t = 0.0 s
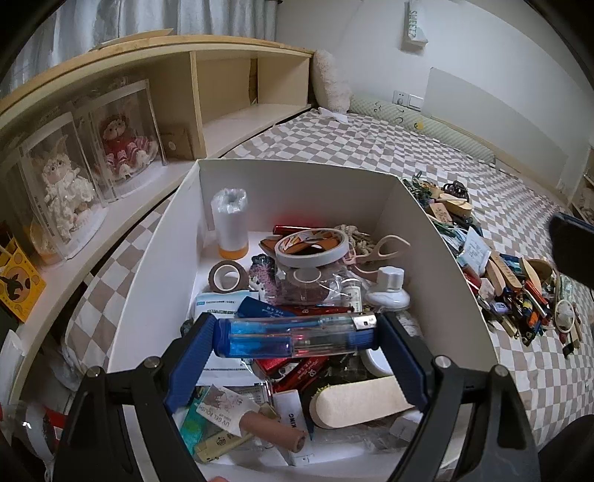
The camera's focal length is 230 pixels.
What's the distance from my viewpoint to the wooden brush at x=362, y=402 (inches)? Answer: 5.5in
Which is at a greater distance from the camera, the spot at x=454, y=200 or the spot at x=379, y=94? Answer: the spot at x=379, y=94
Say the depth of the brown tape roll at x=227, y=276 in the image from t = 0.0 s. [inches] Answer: 9.5in
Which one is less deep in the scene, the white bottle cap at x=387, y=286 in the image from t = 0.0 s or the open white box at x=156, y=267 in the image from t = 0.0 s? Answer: the open white box
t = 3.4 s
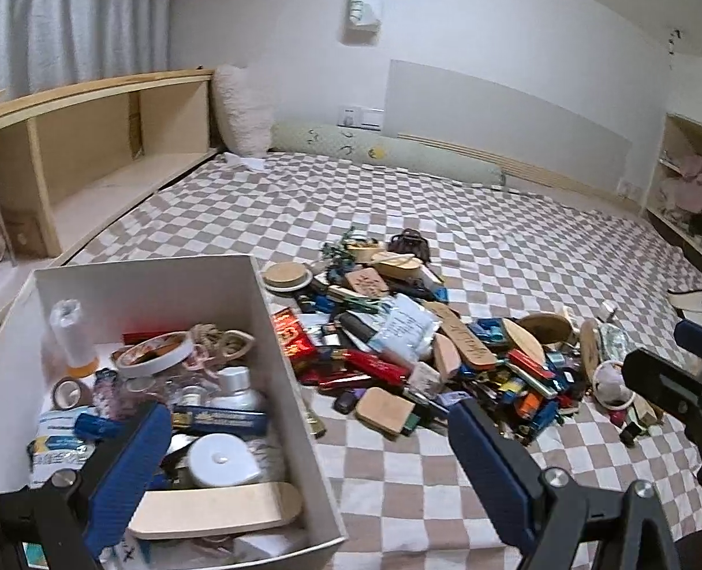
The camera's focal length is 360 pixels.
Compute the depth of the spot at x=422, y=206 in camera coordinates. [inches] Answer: 37.0in
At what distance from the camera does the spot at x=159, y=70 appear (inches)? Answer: 41.1in
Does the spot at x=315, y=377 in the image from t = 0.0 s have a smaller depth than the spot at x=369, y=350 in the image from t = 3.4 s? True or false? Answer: true
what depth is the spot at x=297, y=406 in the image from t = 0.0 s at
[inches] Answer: 6.2in
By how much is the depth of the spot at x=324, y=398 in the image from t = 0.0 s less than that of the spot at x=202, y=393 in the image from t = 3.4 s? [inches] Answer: 6.4in
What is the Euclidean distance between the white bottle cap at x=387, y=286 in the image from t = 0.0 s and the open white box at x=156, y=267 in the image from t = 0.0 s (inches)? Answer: 8.7in
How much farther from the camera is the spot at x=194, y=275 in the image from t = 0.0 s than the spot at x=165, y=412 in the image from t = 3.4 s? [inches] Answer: 6.4in
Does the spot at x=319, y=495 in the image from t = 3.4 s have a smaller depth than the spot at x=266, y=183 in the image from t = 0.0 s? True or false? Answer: true
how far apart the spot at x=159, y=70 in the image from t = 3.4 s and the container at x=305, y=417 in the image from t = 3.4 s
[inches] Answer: 56.0in
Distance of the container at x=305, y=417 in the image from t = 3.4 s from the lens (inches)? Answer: 8.6in
